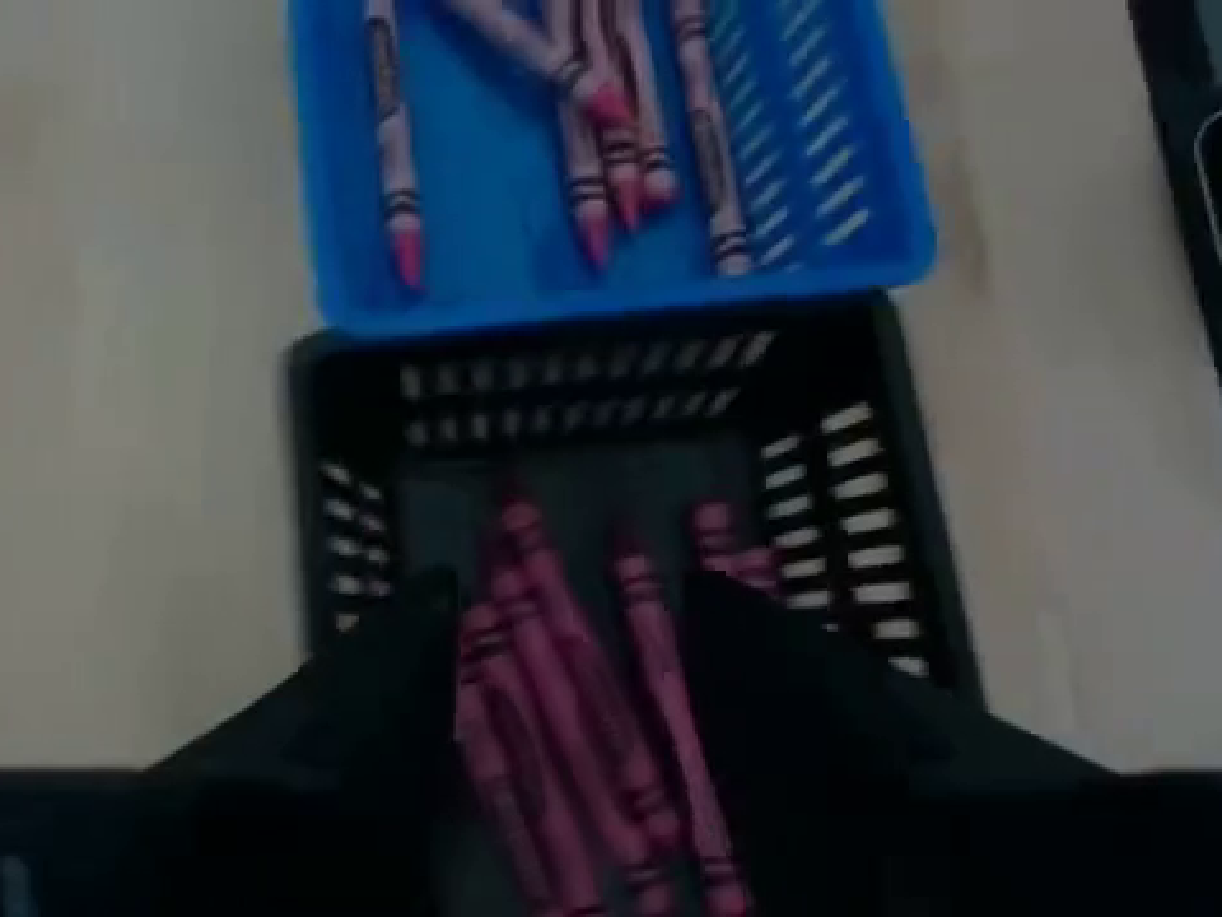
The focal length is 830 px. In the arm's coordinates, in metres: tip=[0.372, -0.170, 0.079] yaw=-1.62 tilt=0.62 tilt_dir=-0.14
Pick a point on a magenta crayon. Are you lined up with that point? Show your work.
Magenta crayon: at (635, 571)
Where the gripper would land if lowered vertically: (533, 645)
Offset right in the picture ≈ 0.024 m
Offset up in the picture ≈ 0.016 m
Picture right, in the arm's axes = (cos(yaw), sin(yaw)) = (cos(-1.62), sin(-1.62)) = (-0.049, -0.999)
Picture up, in the arm's axes = (-sin(yaw), cos(yaw)) = (0.999, -0.049)
Move = offset right × picture right + offset up × picture up = 0.024 × (-0.049, -0.999) + 0.016 × (0.999, -0.049) = (0.015, -0.025) m
Goal = tip + move = (0.372, -0.170) + (0.015, -0.025) = (0.387, -0.195) m
Length of the move = √(0.015² + (-0.025)²) = 0.029 m
Lined up (within 0.02 m)? 0.029 ≥ 0.02, so no
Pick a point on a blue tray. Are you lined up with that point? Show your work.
Blue tray: at (833, 179)
Where the gripper would land if lowered vertically: (533, 645)
Offset right in the picture ≈ 0.061 m
Offset up in the picture ≈ 0.093 m
Picture right, in the arm's axes = (cos(yaw), sin(yaw)) = (cos(-1.62), sin(-1.62)) = (-0.049, -0.999)
Picture up, in the arm's axes = (-sin(yaw), cos(yaw)) = (0.999, -0.049)
Move = offset right × picture right + offset up × picture up = 0.061 × (-0.049, -0.999) + 0.093 × (0.999, -0.049) = (0.090, -0.065) m
Goal = tip + move = (0.372, -0.170) + (0.090, -0.065) = (0.462, -0.235) m
Length of the move = √(0.090² + (-0.065)²) = 0.111 m
Lined up (within 0.02 m)? 0.111 ≥ 0.02, so no
